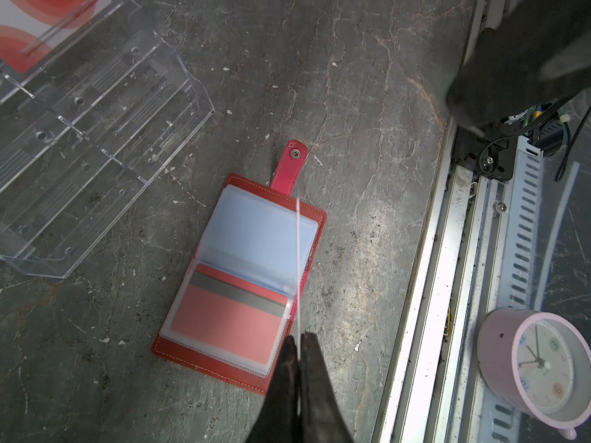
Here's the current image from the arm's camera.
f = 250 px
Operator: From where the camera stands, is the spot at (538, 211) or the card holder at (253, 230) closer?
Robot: The card holder at (253, 230).
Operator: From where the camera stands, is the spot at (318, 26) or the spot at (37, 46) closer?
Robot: The spot at (37, 46).
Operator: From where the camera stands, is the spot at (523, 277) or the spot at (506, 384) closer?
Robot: The spot at (506, 384).
